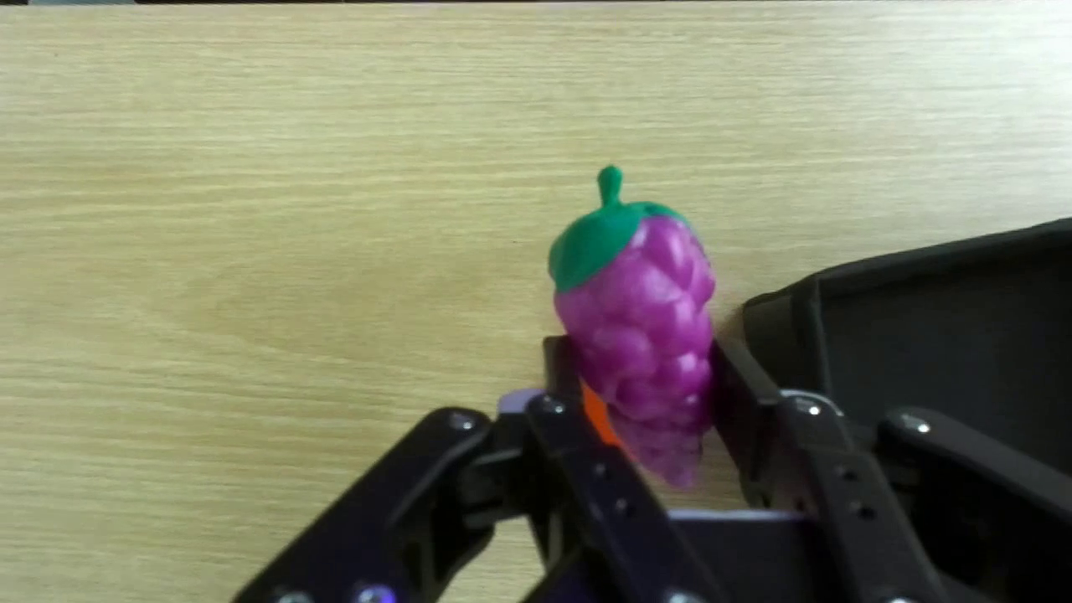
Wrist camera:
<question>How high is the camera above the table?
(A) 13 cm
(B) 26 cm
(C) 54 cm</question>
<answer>(B) 26 cm</answer>
